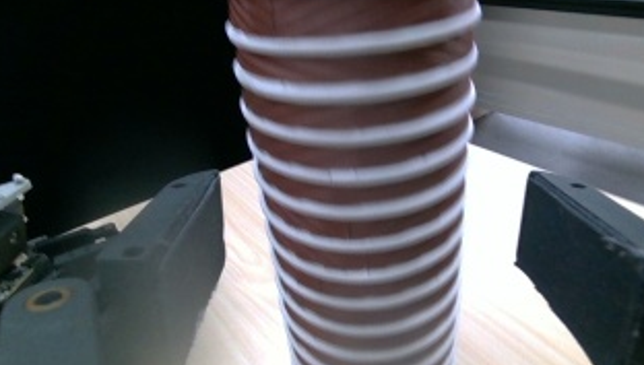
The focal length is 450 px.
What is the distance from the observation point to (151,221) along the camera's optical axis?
0.08 meters

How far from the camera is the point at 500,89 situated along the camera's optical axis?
1.62 meters

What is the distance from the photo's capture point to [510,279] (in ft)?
1.29

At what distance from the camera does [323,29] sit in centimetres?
12.6

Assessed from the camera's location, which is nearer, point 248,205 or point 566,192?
point 566,192

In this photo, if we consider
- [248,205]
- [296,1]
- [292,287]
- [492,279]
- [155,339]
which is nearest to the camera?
[155,339]

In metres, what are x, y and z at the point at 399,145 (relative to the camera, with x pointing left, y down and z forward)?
(-0.025, -0.012, 0.143)

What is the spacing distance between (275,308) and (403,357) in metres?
0.21

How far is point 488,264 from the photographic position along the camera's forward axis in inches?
16.19

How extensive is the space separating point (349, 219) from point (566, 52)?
1514mm

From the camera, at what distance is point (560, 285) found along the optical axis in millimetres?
89

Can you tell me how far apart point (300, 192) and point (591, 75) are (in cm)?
150.5

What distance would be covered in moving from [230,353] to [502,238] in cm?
27.6

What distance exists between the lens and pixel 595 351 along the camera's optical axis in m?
0.08

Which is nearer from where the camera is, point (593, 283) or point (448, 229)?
point (593, 283)

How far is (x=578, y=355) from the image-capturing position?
1.052 feet

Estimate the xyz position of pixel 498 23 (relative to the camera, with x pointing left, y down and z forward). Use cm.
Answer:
(-61.5, -55.4, 153.0)

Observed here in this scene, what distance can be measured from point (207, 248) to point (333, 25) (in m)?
0.07

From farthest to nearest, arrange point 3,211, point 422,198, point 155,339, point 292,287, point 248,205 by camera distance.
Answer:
point 248,205
point 3,211
point 292,287
point 422,198
point 155,339

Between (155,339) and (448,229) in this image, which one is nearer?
(155,339)

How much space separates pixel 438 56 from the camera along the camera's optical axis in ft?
0.44

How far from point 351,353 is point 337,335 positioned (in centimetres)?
1.1

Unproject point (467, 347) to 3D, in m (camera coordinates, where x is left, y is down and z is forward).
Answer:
(-0.110, 0.124, 0.337)
